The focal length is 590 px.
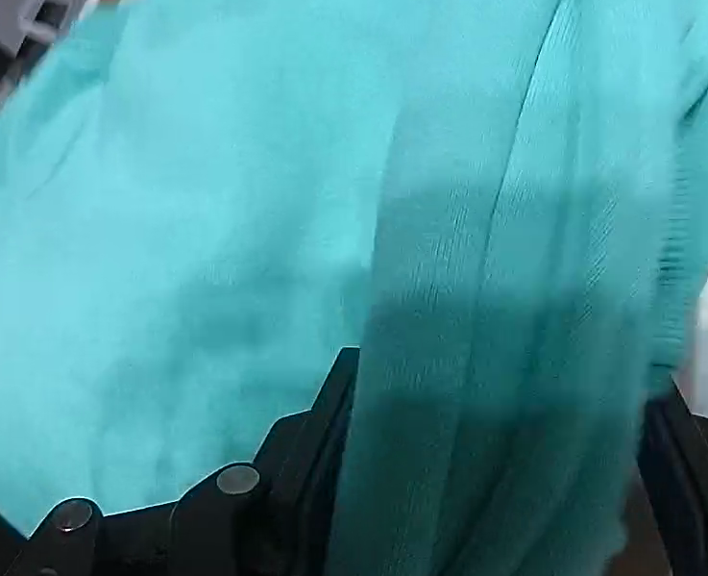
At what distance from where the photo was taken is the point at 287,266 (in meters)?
0.163

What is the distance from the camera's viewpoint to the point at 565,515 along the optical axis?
0.092 meters

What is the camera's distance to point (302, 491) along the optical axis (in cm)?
8.3

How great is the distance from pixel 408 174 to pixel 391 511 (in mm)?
54

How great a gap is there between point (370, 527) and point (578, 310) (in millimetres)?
48

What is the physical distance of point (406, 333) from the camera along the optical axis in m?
0.092

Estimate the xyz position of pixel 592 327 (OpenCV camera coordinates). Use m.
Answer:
(0.037, 0.007, 0.089)

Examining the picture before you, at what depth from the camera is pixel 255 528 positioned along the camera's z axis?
0.260 feet

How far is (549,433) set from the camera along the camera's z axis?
0.296 ft

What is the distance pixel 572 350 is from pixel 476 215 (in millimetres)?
26

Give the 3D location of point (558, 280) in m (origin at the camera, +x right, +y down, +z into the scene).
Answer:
(0.033, -0.001, 0.092)

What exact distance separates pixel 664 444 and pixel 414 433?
0.040 metres

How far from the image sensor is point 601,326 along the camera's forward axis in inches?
3.48

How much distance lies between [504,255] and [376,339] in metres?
0.025

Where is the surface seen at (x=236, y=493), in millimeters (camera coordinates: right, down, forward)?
(-18, 29, 80)

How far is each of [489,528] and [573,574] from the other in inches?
0.78

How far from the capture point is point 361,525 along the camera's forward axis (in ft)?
0.289

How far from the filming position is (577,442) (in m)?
0.089
